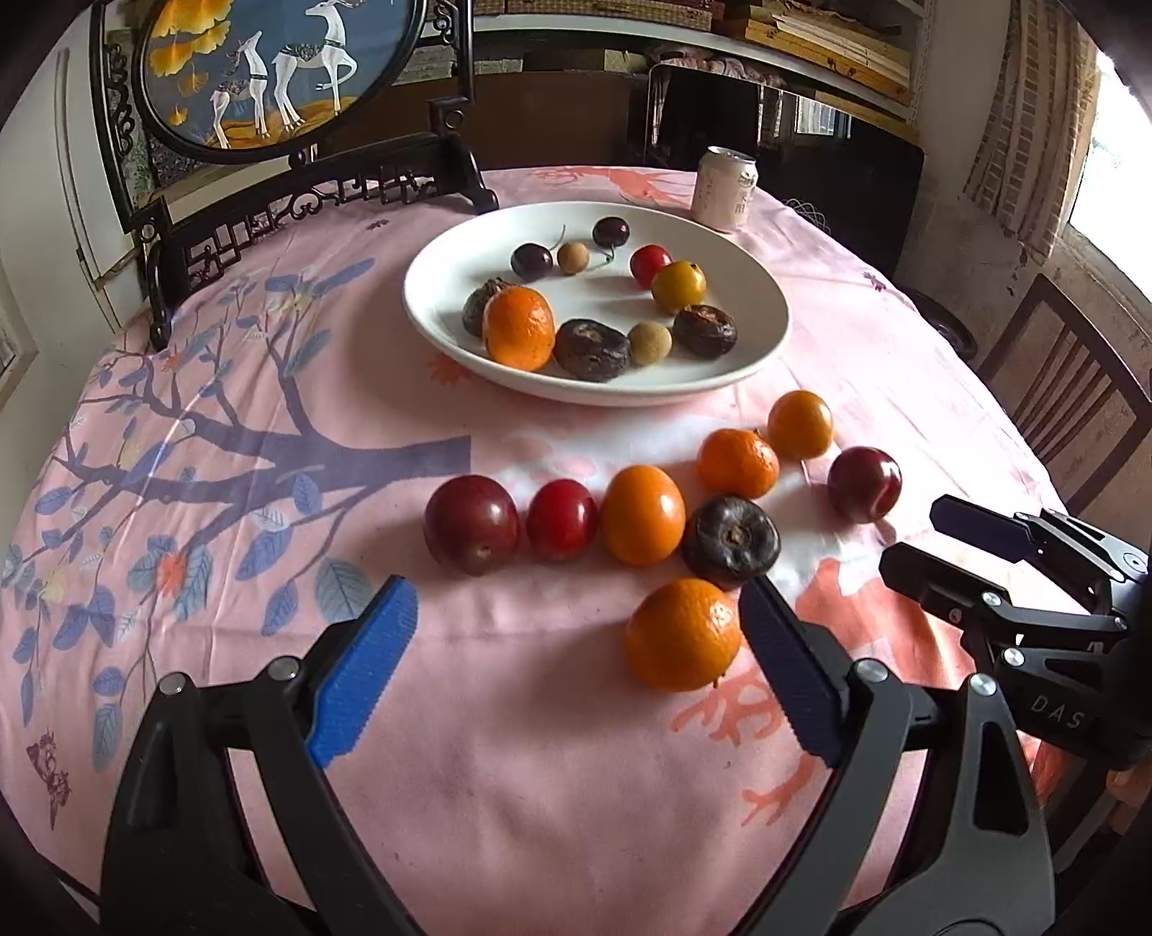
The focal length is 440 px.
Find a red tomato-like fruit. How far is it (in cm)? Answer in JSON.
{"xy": [561, 515], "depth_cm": 16.6}
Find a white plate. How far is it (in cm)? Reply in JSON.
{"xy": [474, 251], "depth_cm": 31.1}
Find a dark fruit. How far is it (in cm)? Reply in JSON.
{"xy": [729, 544], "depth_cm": 16.6}
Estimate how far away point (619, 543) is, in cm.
16.6
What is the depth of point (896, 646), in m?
0.152
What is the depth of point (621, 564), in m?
0.179
